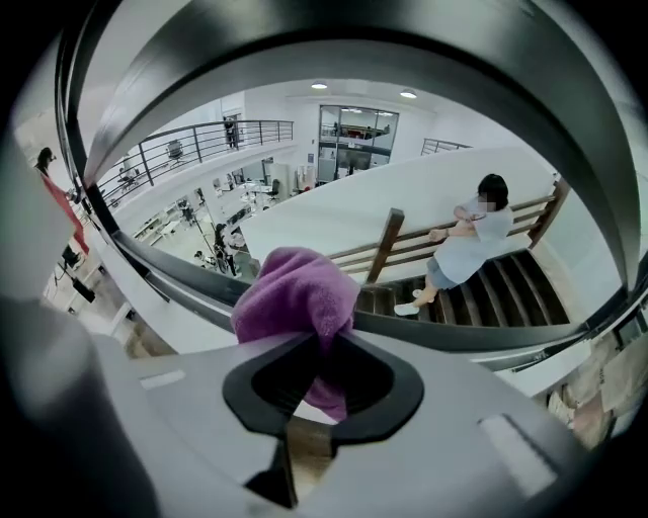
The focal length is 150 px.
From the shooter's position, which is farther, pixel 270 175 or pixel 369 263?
pixel 270 175

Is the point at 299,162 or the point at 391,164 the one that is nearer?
the point at 391,164

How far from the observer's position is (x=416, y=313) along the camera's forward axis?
1.547 m

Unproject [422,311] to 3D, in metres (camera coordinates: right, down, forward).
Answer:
(1.082, 0.652, 1.527)

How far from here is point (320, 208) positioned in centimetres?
170.3

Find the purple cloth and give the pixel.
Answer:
(294, 299)

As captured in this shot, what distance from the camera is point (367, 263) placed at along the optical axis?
2.015m

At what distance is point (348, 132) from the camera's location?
5612 millimetres

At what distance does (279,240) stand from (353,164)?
6216 millimetres

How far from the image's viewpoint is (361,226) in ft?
5.581

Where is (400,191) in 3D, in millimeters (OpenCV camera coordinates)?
(702, -612, 1342)

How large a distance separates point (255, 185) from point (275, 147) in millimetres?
1601

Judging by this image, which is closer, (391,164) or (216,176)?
(391,164)

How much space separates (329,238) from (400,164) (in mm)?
1149

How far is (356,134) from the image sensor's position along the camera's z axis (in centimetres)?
560.0

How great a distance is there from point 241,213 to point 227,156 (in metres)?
1.870

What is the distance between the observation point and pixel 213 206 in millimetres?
3253

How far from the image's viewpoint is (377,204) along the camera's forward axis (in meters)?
1.498
